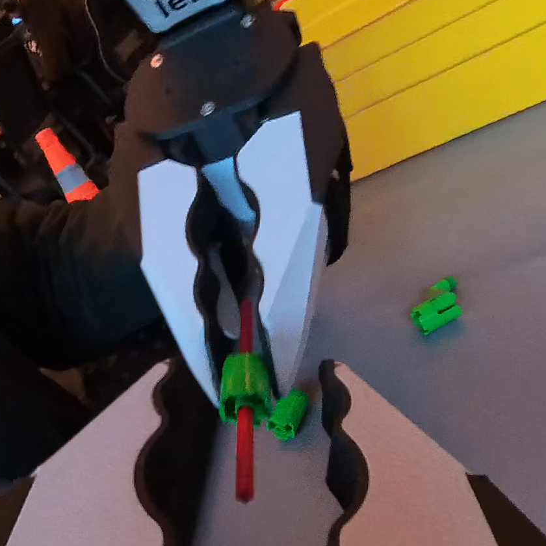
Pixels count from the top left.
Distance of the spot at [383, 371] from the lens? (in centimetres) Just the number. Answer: 27.2
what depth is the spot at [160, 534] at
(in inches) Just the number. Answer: 2.9
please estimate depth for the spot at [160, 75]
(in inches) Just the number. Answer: 9.5
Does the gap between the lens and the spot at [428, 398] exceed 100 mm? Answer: yep
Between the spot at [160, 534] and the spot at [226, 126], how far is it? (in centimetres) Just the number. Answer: 17.5
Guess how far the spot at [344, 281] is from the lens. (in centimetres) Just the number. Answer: 35.7
